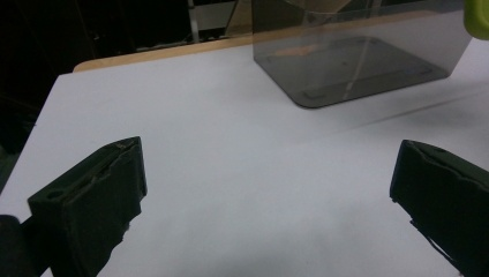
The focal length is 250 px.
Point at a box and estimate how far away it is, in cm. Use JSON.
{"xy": [344, 50], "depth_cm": 23.8}
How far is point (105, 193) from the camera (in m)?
0.067
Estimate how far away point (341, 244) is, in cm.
16.1
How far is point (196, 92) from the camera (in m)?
0.310
